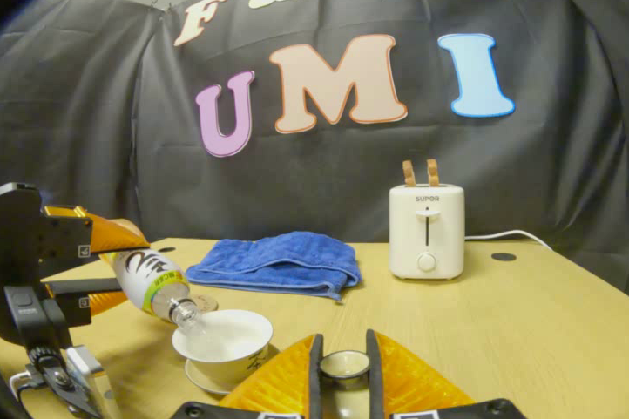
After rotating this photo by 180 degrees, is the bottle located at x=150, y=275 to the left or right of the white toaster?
Right
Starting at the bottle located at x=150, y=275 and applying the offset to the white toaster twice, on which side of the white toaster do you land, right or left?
Right
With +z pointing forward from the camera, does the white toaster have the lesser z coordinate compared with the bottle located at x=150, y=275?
No
